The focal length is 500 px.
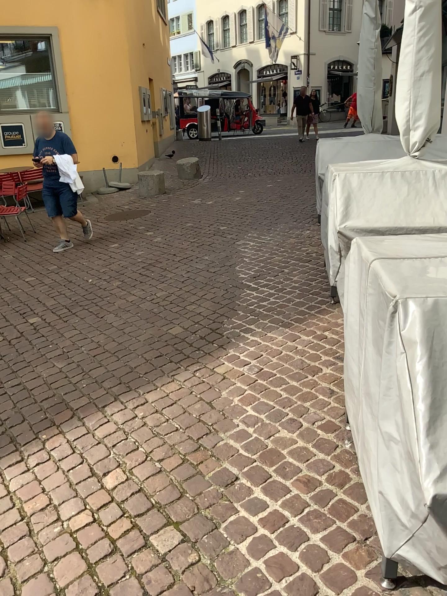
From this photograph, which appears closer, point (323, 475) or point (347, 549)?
point (347, 549)

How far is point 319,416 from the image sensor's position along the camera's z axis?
237cm

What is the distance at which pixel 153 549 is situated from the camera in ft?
5.75

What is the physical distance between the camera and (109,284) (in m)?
4.79

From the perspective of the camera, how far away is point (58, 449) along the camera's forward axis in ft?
7.81

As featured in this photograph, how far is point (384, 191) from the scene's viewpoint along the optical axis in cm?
337

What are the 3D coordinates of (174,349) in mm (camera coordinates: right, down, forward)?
(-317, 382, 3271)

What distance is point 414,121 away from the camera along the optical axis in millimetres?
3488

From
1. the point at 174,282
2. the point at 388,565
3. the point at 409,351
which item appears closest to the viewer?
the point at 409,351

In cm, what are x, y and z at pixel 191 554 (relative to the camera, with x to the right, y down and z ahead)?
(-11, 91, 172)

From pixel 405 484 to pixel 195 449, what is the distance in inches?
48.4

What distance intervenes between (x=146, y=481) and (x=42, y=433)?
75cm

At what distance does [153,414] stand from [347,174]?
2.10m

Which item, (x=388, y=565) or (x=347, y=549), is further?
(x=347, y=549)

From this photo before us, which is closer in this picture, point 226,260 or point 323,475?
point 323,475

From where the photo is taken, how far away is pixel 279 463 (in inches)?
82.8

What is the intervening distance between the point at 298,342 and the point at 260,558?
1611 millimetres

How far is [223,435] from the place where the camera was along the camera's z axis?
234 centimetres

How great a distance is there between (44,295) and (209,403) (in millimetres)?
2713

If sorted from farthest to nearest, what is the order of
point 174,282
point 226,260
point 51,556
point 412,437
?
point 226,260, point 174,282, point 51,556, point 412,437

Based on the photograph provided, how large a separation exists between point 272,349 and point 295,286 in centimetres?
112

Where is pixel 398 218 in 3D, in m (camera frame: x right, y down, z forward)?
(1.15, -0.48, 3.24)

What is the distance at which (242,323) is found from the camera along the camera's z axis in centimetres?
351
